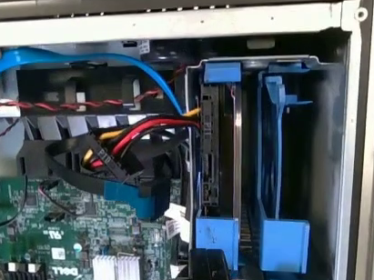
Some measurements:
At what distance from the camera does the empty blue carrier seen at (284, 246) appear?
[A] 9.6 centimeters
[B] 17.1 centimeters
[B] 17.1 centimeters
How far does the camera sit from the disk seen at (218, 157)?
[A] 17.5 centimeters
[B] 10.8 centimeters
[A] 17.5 centimeters
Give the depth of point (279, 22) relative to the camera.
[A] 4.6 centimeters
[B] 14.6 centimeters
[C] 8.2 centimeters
[B] 14.6 centimeters
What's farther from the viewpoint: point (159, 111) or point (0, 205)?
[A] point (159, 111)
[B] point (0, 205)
[B] point (0, 205)
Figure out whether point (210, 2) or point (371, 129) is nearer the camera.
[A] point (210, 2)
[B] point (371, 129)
[A] point (210, 2)
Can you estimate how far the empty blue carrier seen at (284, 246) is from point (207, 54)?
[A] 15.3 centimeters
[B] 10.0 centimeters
[B] 10.0 centimeters
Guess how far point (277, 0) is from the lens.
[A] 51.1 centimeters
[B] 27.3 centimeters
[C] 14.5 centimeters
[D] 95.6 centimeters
[C] 14.5 centimeters
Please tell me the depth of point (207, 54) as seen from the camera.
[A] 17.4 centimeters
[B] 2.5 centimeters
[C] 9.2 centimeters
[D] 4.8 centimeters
[A] 17.4 centimeters
